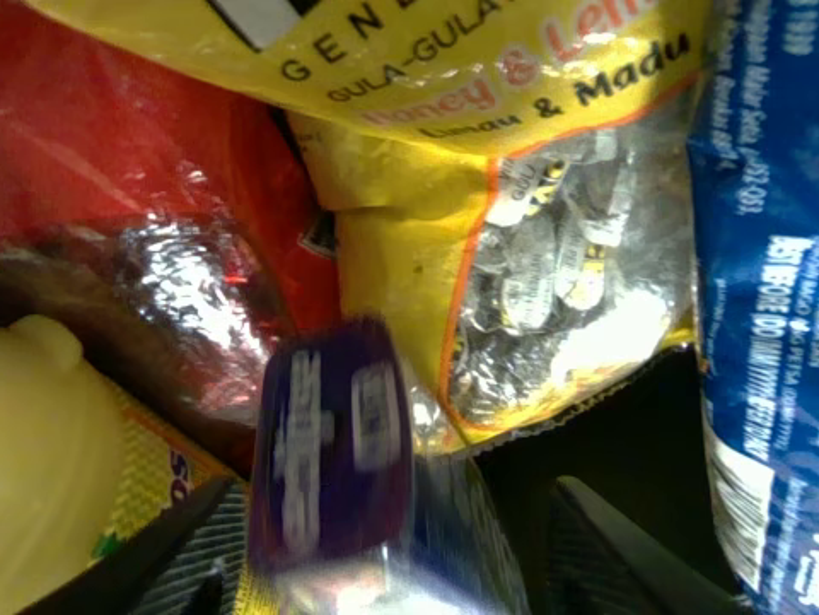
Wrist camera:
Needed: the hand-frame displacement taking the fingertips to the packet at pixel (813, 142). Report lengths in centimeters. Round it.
Should be 4 centimeters right, 6 centimeters up and 2 centimeters back.
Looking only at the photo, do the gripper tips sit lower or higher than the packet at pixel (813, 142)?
In the photo, the gripper tips appear lower than the packet at pixel (813, 142).
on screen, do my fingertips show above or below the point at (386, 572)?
The fingertips appear above the point at (386, 572) in the image.
